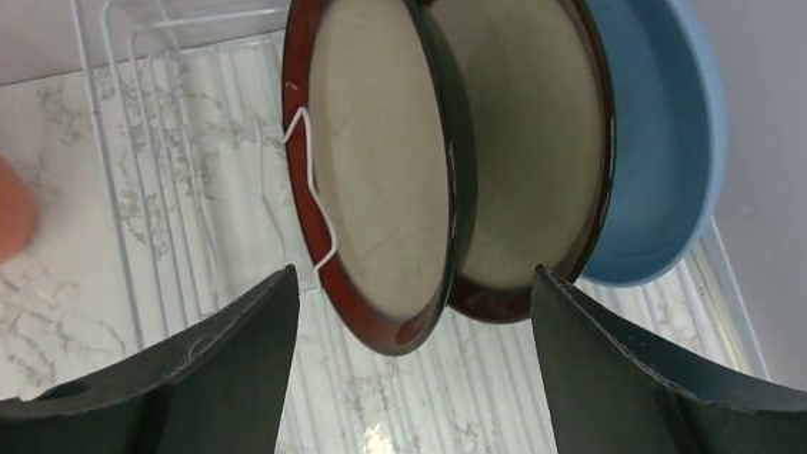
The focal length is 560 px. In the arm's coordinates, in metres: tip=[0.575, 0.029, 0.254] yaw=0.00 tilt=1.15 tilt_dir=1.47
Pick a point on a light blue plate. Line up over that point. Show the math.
Light blue plate: at (666, 104)
Going straight down, the gripper lands at: (353, 325)
Offset right in the picture ~ 0.140 m
Offset up in the picture ~ 0.099 m
Picture right, in the arm's axes = (cos(yaw), sin(yaw)) = (cos(0.00), sin(0.00)) = (1.000, 0.000)
Picture up, in the arm's axes = (-sin(yaw), cos(yaw)) = (0.000, 1.000)
Move = offset right * picture right + offset up * picture up = 0.140 * (1.000, 0.000) + 0.099 * (0.000, 1.000) = (0.140, 0.099) m
New position = tip + move = (0.575, 0.029) + (0.140, 0.099) = (0.715, 0.128) m
Length of the move = sqrt(0.140**2 + 0.099**2) = 0.171 m
Lined up already (within 0.02 m)? 0.171 >= 0.02, so no
